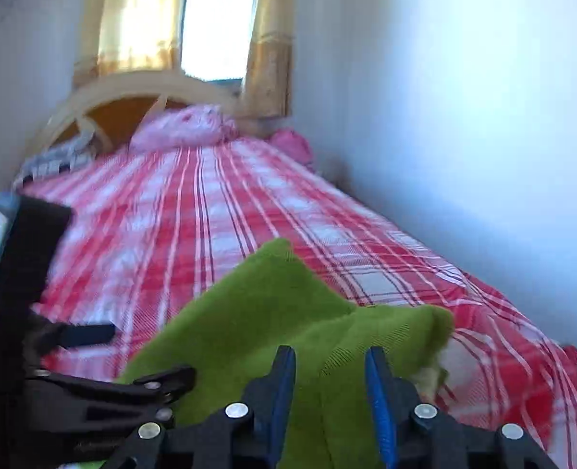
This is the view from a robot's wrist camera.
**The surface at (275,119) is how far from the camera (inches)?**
approximately 81.3 in

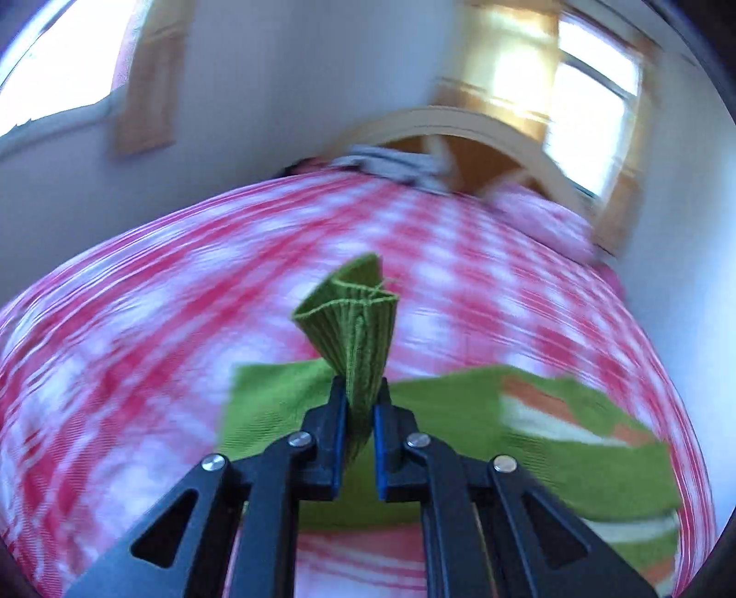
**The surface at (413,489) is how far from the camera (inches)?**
approximately 2.5 in

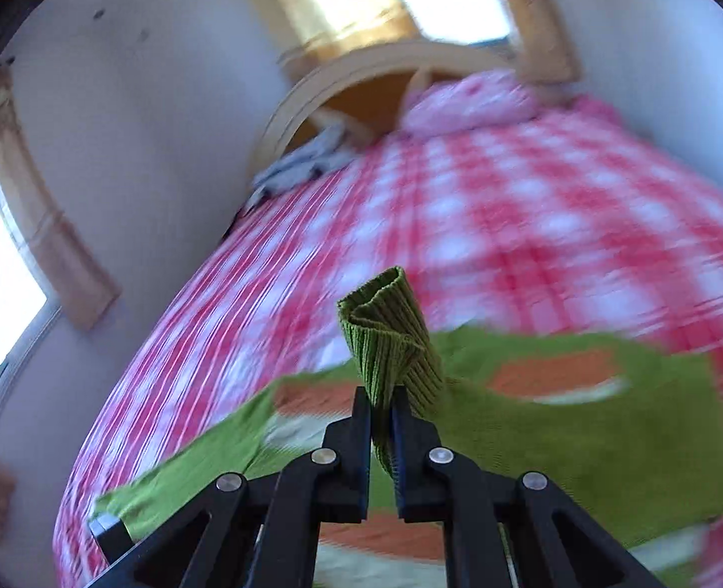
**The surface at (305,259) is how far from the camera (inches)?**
approximately 24.8 in

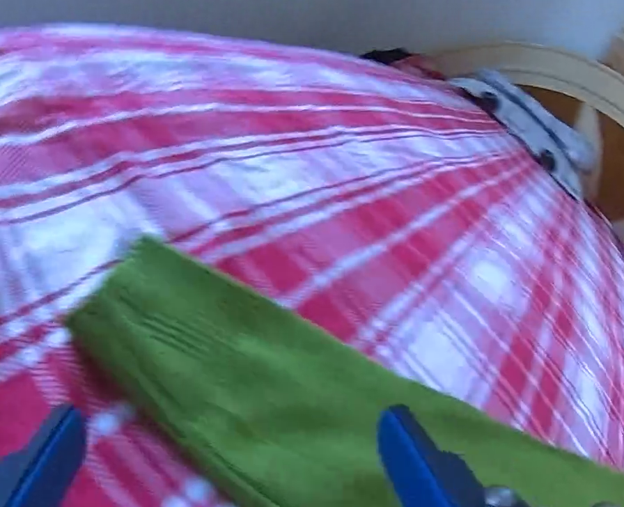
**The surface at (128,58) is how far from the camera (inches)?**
approximately 13.0 in

